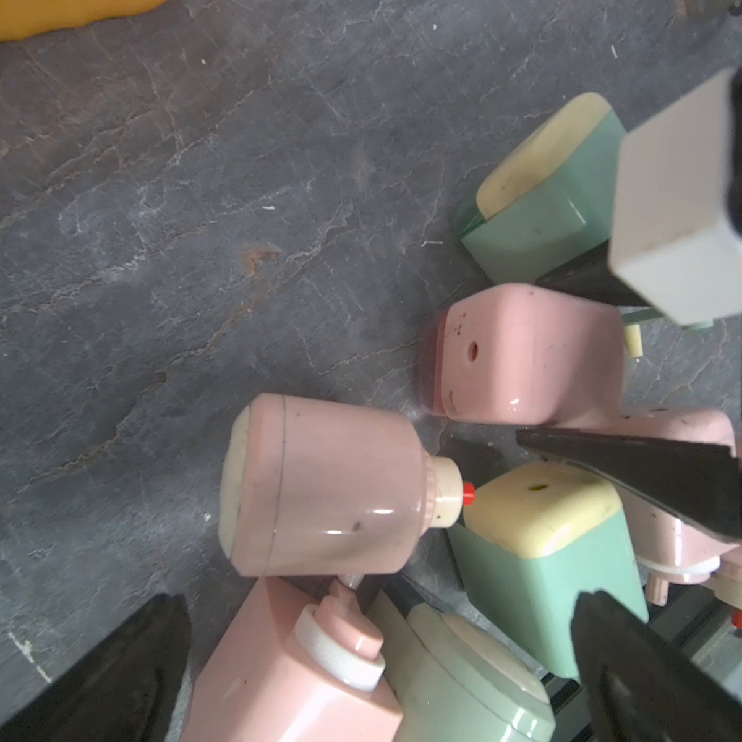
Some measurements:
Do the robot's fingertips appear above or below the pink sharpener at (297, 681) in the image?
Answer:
Above
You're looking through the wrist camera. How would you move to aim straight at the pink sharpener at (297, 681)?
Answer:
2.5 cm left and 4.9 cm down
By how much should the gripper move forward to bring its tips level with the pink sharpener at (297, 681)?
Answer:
About 1.2 cm
